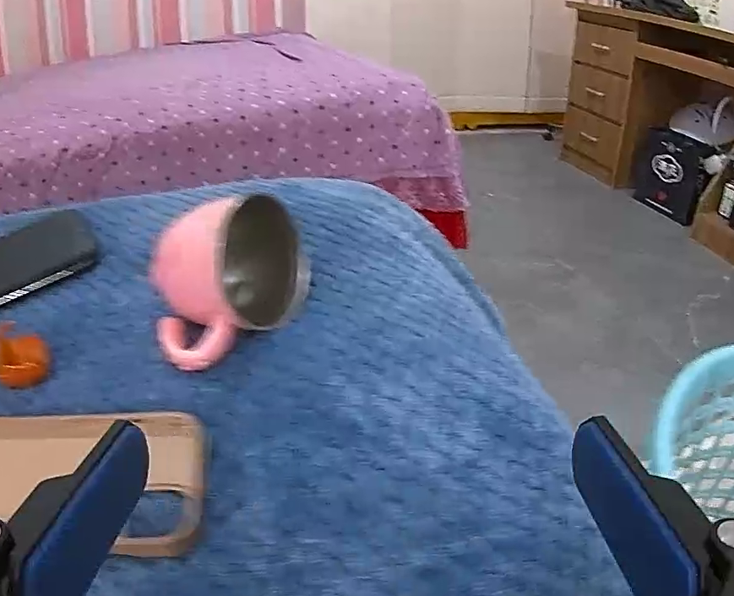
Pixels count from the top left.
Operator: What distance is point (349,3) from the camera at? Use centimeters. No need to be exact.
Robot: It's 209 centimeters away.
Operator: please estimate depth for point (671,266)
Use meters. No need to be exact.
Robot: Approximately 1.40 meters.
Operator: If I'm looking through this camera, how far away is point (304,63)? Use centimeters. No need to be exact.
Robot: I'd estimate 124 centimeters.
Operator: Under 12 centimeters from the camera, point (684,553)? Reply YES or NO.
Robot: YES
